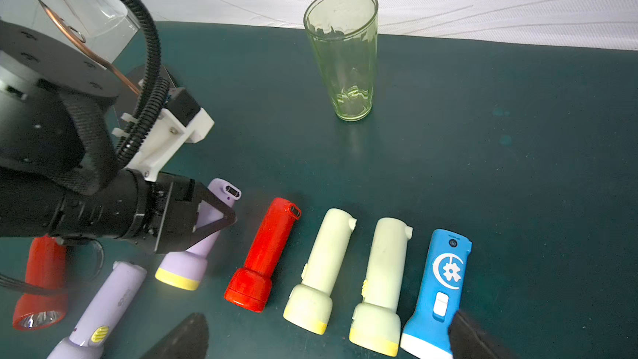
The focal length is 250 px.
**Question:** Tell me the gap between the fingertips and the red flashlight at 247,291.
**Answer:** 20 cm

